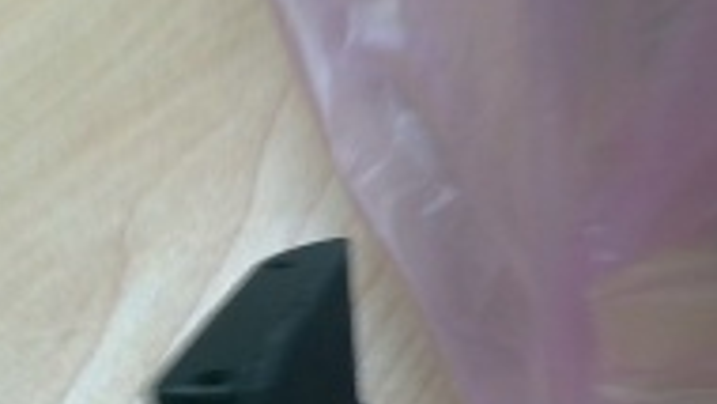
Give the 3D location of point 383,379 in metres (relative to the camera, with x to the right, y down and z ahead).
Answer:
(0.005, 0.034, 0.157)

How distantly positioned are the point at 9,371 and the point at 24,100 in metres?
0.069

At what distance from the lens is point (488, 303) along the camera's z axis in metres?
0.163

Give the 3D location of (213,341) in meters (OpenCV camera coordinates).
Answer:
(-0.014, 0.014, 0.085)

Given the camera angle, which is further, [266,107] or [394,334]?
[266,107]

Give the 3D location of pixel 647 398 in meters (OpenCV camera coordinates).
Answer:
(0.054, 0.036, 0.144)

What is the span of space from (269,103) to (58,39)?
5.6 cm

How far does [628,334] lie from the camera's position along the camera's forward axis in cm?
15.2

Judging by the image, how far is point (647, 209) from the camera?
16.1cm

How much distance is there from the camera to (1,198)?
0.192m

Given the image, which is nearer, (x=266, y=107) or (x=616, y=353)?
(x=616, y=353)

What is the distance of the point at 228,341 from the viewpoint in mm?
84

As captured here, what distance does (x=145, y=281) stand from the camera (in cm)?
17.6

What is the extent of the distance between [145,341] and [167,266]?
0.017 meters

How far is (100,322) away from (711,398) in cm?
11.9

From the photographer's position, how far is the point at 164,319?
0.559 ft

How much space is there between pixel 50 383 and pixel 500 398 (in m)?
0.084

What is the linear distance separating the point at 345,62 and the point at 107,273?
0.238 ft

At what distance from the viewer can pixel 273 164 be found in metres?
0.191

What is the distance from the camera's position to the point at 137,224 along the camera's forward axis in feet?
0.606
